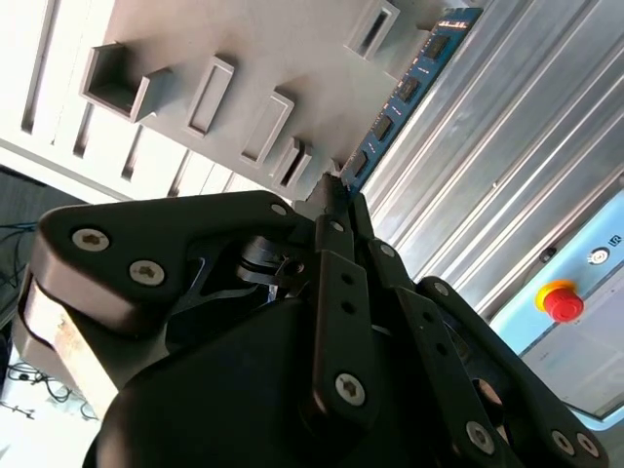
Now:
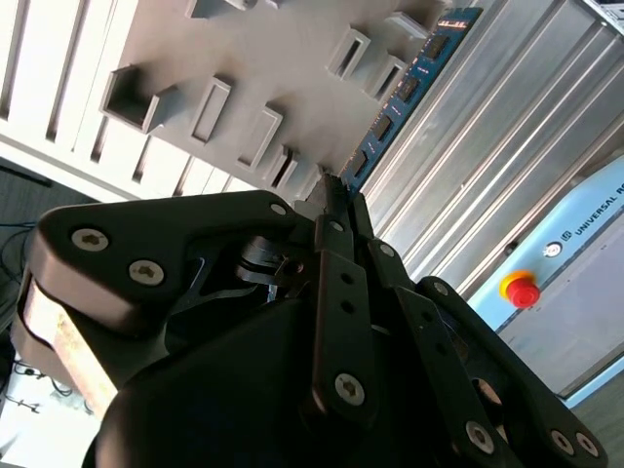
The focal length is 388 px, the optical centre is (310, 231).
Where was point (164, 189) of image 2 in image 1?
[157, 188]
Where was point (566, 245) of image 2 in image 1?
[614, 251]
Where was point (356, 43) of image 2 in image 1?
[382, 15]
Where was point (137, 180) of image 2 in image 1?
[127, 178]
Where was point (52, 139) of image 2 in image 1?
[28, 131]
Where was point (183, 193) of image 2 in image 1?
[180, 193]
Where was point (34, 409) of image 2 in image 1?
[29, 416]
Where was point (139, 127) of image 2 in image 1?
[127, 114]
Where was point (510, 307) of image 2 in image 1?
[548, 321]
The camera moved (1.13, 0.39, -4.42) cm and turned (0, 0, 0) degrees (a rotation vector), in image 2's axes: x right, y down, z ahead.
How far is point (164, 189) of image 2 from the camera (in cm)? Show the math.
Same point in image 1: (157, 188)
Lens distortion: small
Corrected for the turn = (157, 188) rotated by (0, 0, 0) degrees = (157, 188)
Parallax in x = 157 - 164 = -7 px, too small to triangulate
Depth ≈ 36.9 cm
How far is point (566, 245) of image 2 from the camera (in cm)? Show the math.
Same point in image 1: (614, 251)
Lens distortion: small
Corrected for the turn = (614, 251) rotated by (0, 0, 0) degrees = (614, 251)
Parallax in x = 614 - 566 = 48 px
Pixels from centre = 614 - 310 = 304 px
Depth = (focal length * move right - pixels from centre * move ahead) / parallax = (388 * 1.13 - 304 * (-4.42)) / 48 = (438.44 - (-1343.68)) / 48 = 1782.12 / 48 = 37.1 cm
